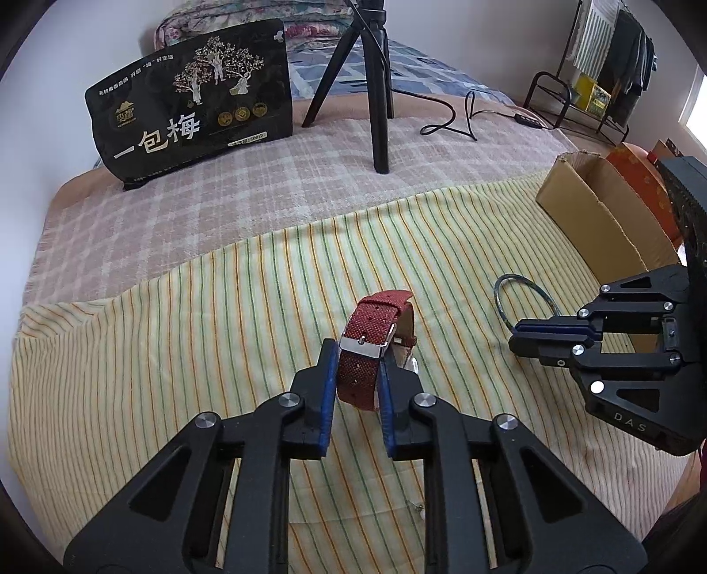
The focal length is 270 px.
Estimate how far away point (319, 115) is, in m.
0.314
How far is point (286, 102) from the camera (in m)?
0.250
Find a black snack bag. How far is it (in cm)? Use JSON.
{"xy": [207, 94], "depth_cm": 20.3}
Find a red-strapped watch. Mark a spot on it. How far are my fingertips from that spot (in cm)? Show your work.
Where the fingertips would meet: pixel (354, 349), depth ≈ 13.1 cm
Red-strapped watch: pixel (381, 319), depth ≈ 11.2 cm
Forward = object depth - fingertip depth = 11.2 - 13.1 = -1.9 cm
Right of the fingertips ≈ 1.1 cm
Down from the fingertips ≈ -1.8 cm
Straight-line distance = √(forward² + right² + down²) = √((-1.9)² + 1.1² + (-1.8)²) = 2.8 cm
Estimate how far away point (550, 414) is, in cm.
13.3
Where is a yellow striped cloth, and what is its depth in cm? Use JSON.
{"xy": [251, 339], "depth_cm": 15.3}
